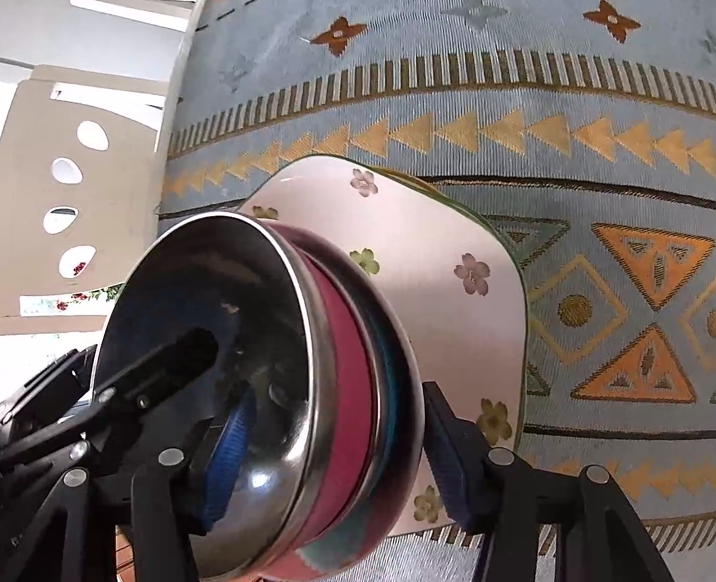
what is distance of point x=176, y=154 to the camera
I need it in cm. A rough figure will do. Point x=176, y=154 sits about 31 cm away.
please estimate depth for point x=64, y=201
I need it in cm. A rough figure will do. Roughly 35 cm from the viewpoint.
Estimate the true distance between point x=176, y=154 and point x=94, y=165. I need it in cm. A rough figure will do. Roughly 20 cm.
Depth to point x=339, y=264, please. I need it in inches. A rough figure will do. Looks like 4 in.
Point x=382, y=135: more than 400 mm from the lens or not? No
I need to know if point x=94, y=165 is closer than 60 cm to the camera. Yes
